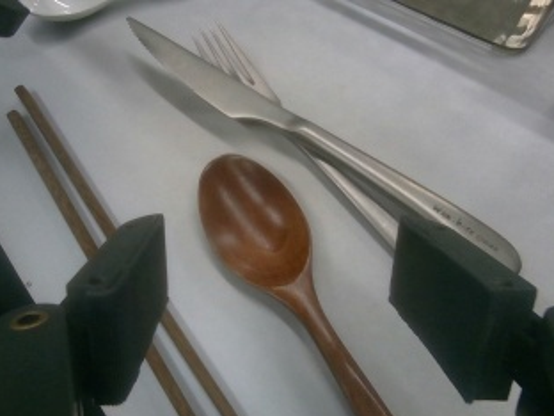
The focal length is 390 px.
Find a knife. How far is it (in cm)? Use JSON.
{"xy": [403, 196], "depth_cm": 16.5}
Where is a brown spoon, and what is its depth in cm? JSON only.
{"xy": [254, 221], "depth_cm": 16.3}
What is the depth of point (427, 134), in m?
0.19
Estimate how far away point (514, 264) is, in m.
0.15
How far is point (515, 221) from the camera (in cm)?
16.1
